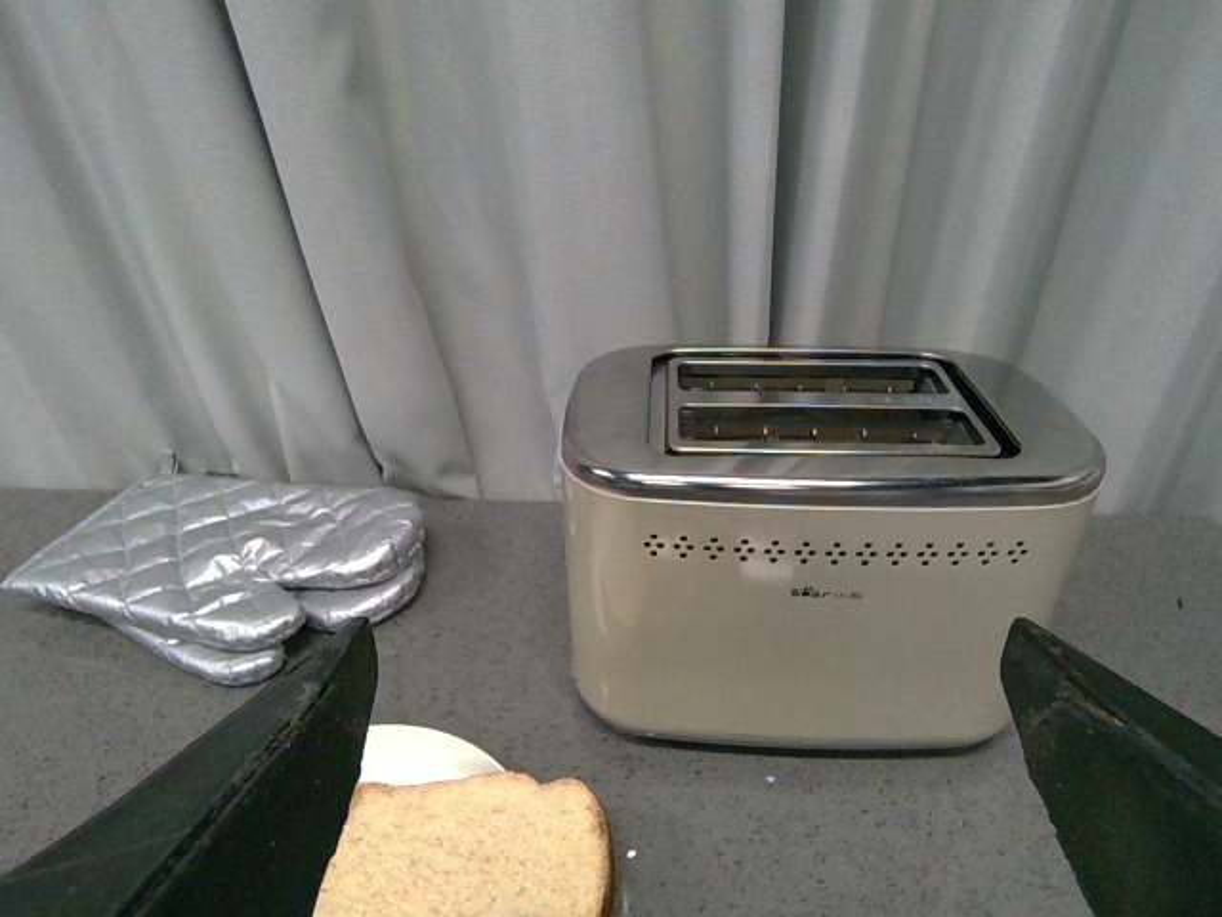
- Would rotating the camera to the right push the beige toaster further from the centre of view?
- No.
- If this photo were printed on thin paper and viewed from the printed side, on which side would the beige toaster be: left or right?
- Right.
